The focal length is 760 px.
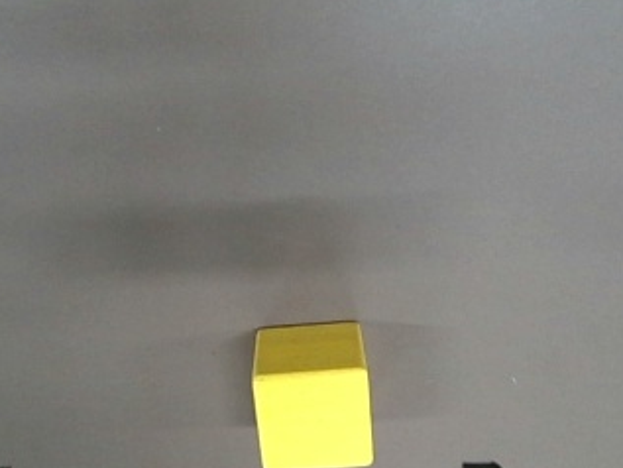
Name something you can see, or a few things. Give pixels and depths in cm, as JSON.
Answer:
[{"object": "block", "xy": [311, 400], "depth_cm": 33.4}]

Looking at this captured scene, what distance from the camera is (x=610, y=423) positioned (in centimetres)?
39.5

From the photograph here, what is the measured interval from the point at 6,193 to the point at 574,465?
316mm

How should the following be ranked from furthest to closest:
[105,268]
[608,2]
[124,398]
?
[124,398]
[105,268]
[608,2]

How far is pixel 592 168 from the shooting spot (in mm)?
349

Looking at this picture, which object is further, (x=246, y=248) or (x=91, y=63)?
(x=246, y=248)

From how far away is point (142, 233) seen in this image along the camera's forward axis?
35.5cm

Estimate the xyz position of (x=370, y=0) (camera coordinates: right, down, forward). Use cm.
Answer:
(2.5, -10.0, 32.2)

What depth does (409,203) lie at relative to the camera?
0.353 metres

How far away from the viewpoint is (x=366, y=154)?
34.5 centimetres

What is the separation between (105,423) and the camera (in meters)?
0.389

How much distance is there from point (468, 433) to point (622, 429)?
7.8cm

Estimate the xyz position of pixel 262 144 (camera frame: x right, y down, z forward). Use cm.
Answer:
(-2.2, -4.1, 34.2)

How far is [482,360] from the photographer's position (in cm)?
38.2

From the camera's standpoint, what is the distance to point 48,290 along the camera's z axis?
0.363 metres

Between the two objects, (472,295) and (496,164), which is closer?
(496,164)

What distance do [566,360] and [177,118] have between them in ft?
0.731

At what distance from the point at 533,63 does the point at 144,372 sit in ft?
0.772
